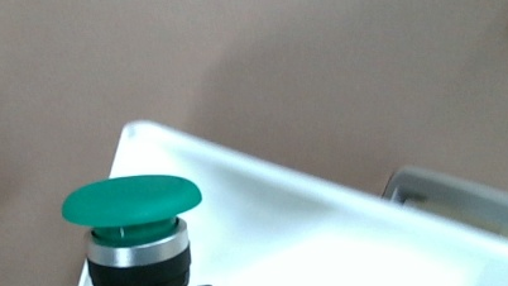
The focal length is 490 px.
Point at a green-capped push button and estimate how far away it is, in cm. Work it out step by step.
Position in the image: (129, 210)
Endpoints: (65, 218), (198, 203)
Span in pixels = √((198 − 65)² + (218 − 203)²) = 134 px
Real span ≈ 3.7 cm
Distance from the camera = focal length × real span / span in pixels = 490 × 3.7 / 134 = 13.5 cm
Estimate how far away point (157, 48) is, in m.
0.286
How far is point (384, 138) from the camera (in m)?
0.299
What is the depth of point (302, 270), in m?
0.286
